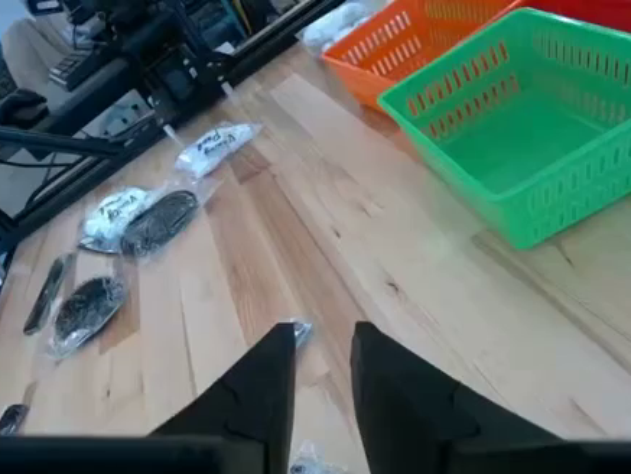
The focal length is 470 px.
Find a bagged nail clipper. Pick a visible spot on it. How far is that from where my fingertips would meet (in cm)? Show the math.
Where the fingertips would meet: at (324, 341), depth ≈ 10.9 cm
Bagged nail clipper: at (225, 138), depth ≈ 54.3 cm
Forward = object depth - fingertip depth = 54.3 - 10.9 = 43.4 cm
Right of the fingertips ≈ -7.1 cm
Down from the fingertips ≈ -16.2 cm
Total distance = √(forward² + right² + down²) = √(43.4² + (-7.1)² + (-16.2)²) = 46.9 cm
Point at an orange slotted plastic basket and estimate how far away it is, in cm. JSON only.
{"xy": [418, 28], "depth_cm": 45.6}
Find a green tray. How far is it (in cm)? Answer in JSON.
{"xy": [549, 113], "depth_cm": 31.5}
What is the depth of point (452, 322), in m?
0.25
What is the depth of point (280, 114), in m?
0.55
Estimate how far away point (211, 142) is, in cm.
54.8
